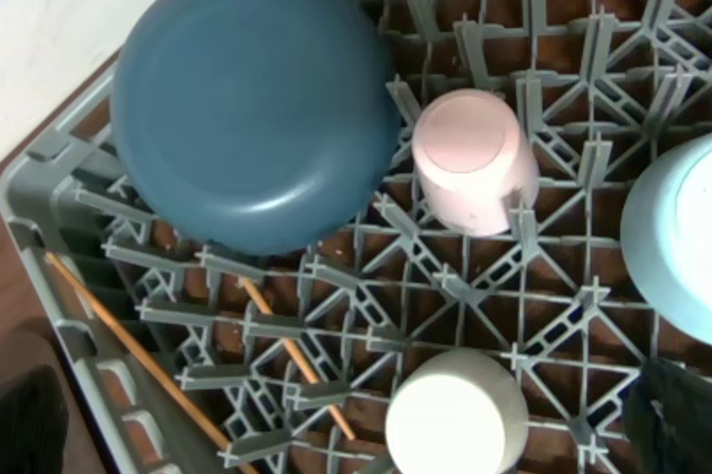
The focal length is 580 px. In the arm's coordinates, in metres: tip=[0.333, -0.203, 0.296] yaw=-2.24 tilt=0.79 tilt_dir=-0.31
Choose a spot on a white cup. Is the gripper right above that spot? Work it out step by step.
White cup: at (458, 405)
Spot straight below the gripper: (477, 391)
Offset right in the picture ≈ -0.010 m
Offset up in the picture ≈ -0.007 m
Picture right, in the arm's axes = (cos(yaw), sin(yaw)) = (cos(-2.24), sin(-2.24)) = (-0.620, -0.784)
Picture up, in the arm's axes = (-sin(yaw), cos(yaw)) = (0.784, -0.620)
Move = offset right * picture right + offset up * picture up = -0.010 * (-0.620, -0.784) + (-0.007) * (0.784, -0.620) = (0.001, 0.012) m
Goal = tip + move = (0.333, -0.203) + (0.001, 0.012) = (0.334, -0.191) m
Distance to move = sqrt(0.001^2 + 0.012^2) = 0.012 m
Lined up (within 0.02 m)? 0.012 < 0.02, so yes
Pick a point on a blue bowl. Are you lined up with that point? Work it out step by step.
Blue bowl: at (255, 114)
Spot straight below the gripper: (477, 391)
Offset right in the picture ≈ -0.122 m
Offset up in the picture ≈ 0.161 m
Picture right, in the arm's axes = (cos(yaw), sin(yaw)) = (cos(-2.24), sin(-2.24)) = (-0.620, -0.784)
Picture up, in the arm's axes = (-sin(yaw), cos(yaw)) = (0.784, -0.620)
Move = offset right * picture right + offset up * picture up = -0.122 * (-0.620, -0.784) + 0.161 * (0.784, -0.620) = (0.202, -0.004) m
Goal = tip + move = (0.333, -0.203) + (0.202, -0.004) = (0.535, -0.207) m
Distance to move = sqrt(0.202^2 + (-0.004)^2) = 0.202 m
Lined up (within 0.02 m)? 0.202 >= 0.02, so no
